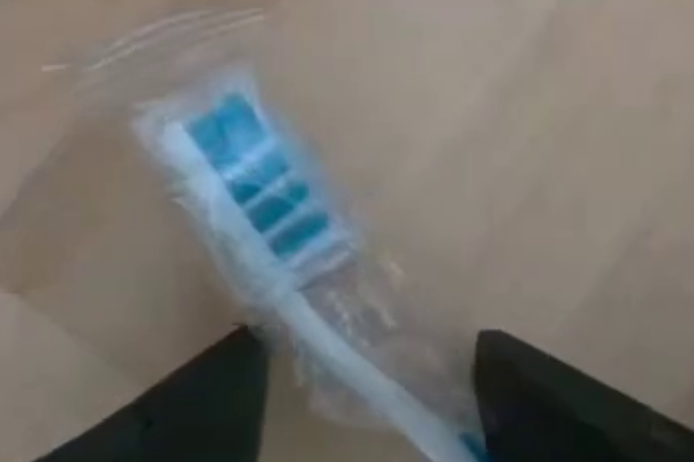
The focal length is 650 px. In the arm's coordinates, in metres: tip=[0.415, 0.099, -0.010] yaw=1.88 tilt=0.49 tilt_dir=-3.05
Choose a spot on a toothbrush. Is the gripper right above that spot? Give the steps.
Toothbrush: pixel (280, 238)
Going straight down, the gripper lands at: (384, 350)
Error right in the picture: about -0.018 m
Error up in the picture: about 0.017 m
Picture right, in the arm's axes = (cos(yaw), sin(yaw)) = (cos(1.88), sin(1.88)) = (-0.304, 0.953)
Picture up, in the arm's axes = (-sin(yaw), cos(yaw)) = (-0.953, -0.304)
Move = error right * picture right + error up * picture up = -0.018 * (-0.304, 0.953) + 0.017 * (-0.953, -0.304) = (-0.011, -0.022) m
Goal = tip + move = (0.415, 0.099) + (-0.011, -0.022) = (0.404, 0.077) m
Length of the move = sqrt((-0.011)^2 + (-0.022)^2) = 0.025 m
Lined up (within 0.02 m)? 0.025 >= 0.02, so no
